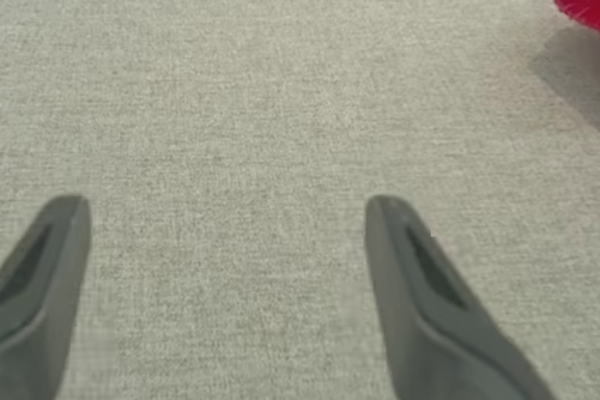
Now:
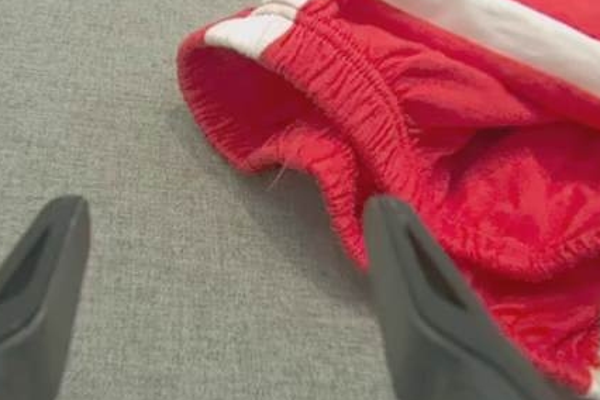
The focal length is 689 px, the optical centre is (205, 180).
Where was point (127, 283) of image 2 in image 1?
[93, 264]
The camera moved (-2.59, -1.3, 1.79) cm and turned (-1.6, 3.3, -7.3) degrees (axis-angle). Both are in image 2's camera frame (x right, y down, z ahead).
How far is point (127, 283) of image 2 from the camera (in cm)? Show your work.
Same point in image 1: (93, 264)
Lens distortion: small
Corrected for the turn = (93, 264) rotated by (1.6, -3.3, 7.3) degrees = (44, 228)
Parallax in x = 44 - 127 = -83 px
Pixels from centre = 44 - 205 = -161 px
Depth = (focal length * move right - pixels from centre * move ahead) / parallax = (689 * (-2.59) - (-161) * 1.79) / (-83) = (-1784.51 - (-288.19)) / (-83) = -1496.32 / (-83) = 18.0 cm
